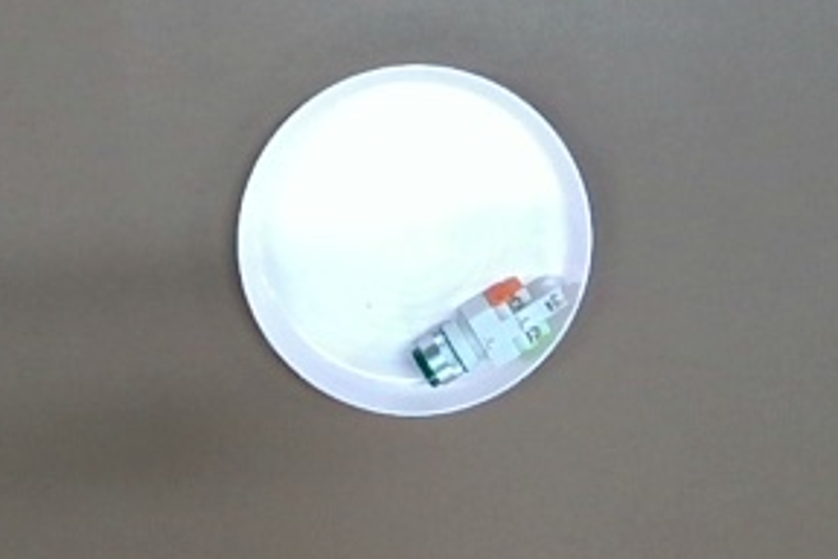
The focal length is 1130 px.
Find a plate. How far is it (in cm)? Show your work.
Pixel: (414, 187)
Edges: (240, 240), (592, 240)
Size in the image = 592 - 240 = 352 px
Real size ~ 18.5 cm
Depth = focal length * real size / size in the image = 1130 * 18.5 / 352 = 59.4 cm
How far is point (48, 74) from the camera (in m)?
0.599
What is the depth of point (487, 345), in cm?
58.5
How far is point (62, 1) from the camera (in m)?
0.594
